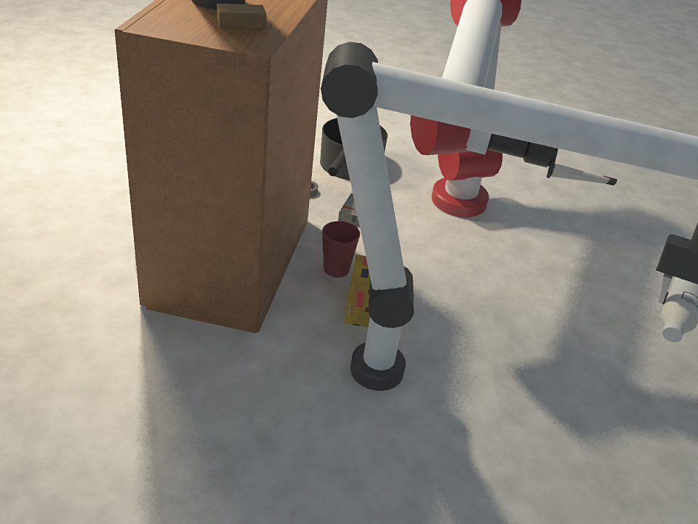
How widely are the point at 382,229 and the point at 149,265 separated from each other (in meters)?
0.471

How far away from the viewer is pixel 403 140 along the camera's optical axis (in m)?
2.024

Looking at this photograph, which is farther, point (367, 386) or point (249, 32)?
point (367, 386)

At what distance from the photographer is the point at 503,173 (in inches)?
76.17

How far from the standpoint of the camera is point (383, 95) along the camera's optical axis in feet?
3.080

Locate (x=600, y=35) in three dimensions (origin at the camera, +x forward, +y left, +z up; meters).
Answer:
(2.951, -1.043, 0.941)

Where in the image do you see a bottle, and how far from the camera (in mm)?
[680, 310], 1132 mm

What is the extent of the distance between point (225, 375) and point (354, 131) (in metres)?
0.519

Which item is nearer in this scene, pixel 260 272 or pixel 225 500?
pixel 225 500

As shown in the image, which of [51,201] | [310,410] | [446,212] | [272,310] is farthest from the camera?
[446,212]

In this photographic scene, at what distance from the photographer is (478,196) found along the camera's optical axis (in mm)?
1756

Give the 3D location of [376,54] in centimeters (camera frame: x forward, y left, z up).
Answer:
(251.4, -9.9, 73.5)

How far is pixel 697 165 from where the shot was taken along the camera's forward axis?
960 mm

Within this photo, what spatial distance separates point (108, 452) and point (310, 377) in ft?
1.174

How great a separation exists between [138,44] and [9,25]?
162.2cm

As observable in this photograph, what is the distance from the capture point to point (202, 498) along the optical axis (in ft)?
3.461

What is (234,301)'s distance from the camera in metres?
1.304

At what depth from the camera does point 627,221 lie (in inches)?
71.21
